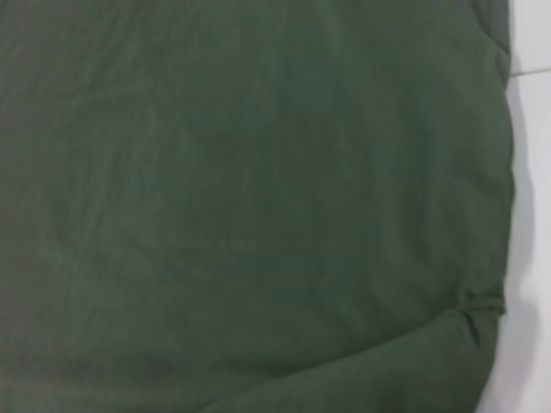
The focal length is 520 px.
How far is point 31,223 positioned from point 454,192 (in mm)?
286

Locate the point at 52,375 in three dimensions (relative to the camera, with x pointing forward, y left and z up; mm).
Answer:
(296, 128, -94)

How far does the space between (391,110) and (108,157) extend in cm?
20.3

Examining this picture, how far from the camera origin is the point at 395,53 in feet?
1.051

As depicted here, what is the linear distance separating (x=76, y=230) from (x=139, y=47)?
0.170 metres

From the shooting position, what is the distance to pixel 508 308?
0.224m

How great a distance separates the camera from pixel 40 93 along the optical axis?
1.503 feet

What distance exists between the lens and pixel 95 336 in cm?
29.8

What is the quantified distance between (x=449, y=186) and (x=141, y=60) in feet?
0.913

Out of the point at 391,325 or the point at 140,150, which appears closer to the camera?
the point at 391,325

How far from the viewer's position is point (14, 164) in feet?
1.369

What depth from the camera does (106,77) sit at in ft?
1.412

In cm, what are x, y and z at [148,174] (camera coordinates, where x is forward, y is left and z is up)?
(35.1, 8.8, 2.3)

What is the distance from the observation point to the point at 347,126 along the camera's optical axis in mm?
304

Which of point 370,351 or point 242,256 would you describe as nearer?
point 370,351

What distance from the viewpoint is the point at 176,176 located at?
339 millimetres

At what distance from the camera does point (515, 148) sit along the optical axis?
26.2 cm

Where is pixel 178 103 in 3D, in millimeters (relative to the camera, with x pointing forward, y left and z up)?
(377, 73, 76)

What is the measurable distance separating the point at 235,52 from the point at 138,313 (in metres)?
0.200

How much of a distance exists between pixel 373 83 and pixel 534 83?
87mm

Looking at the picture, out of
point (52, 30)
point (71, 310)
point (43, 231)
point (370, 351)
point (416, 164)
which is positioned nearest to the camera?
point (370, 351)

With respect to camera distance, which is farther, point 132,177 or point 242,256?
point 132,177

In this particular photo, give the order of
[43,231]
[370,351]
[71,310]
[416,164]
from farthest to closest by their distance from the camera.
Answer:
[43,231] > [71,310] > [416,164] > [370,351]
